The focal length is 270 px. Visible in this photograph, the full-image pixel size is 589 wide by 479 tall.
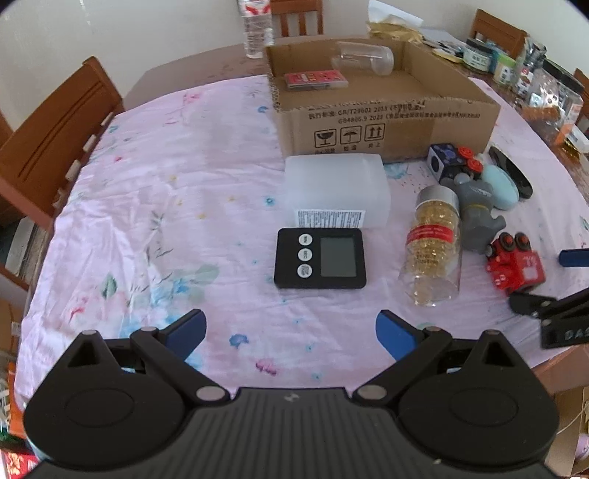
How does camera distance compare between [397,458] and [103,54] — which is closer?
[397,458]

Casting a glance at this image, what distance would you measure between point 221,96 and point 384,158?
0.283 meters

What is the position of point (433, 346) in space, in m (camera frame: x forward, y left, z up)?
(0.080, -0.048, -0.033)

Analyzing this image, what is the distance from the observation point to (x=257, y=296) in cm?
20.4

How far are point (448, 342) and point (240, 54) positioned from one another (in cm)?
67.0

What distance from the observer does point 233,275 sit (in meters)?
0.214

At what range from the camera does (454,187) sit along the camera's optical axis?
21.0 cm

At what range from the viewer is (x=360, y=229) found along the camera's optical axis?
0.229m

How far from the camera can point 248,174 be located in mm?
274

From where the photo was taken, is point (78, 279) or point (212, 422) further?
point (78, 279)

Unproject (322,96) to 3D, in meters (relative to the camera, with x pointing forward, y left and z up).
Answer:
(0.332, -0.042, 0.205)

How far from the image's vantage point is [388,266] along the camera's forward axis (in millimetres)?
208

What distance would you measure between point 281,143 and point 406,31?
0.523 meters

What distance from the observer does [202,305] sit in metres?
0.201

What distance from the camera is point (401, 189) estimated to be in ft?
0.821

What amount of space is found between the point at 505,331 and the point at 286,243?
19.8cm

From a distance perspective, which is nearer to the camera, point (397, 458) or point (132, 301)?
point (397, 458)

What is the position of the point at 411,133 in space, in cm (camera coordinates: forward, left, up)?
(23.6, -11.9, 11.2)

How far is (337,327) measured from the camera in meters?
0.186

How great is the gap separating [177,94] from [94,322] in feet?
1.333

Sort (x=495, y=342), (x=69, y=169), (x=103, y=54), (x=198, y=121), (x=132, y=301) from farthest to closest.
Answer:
(x=103, y=54)
(x=69, y=169)
(x=198, y=121)
(x=132, y=301)
(x=495, y=342)

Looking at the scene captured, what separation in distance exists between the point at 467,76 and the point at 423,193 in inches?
19.21

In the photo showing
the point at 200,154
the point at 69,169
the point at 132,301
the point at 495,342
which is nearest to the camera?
the point at 495,342
